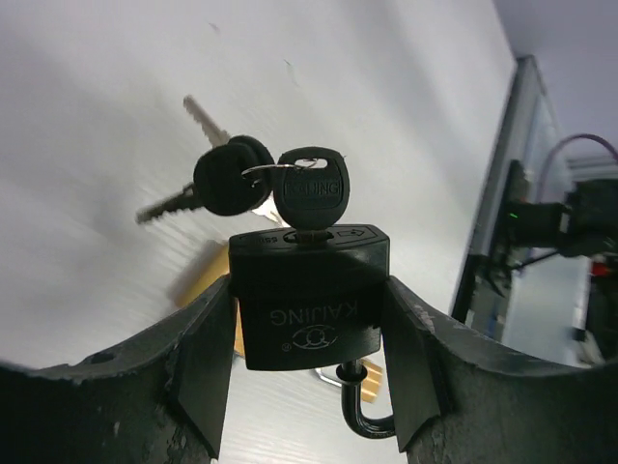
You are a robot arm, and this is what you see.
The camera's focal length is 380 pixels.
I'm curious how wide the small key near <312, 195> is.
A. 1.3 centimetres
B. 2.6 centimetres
B

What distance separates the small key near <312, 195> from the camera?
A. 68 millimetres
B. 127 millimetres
B

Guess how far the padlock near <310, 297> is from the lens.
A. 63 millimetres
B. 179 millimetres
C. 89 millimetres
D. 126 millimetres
D

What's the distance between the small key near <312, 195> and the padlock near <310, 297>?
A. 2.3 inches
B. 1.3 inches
B

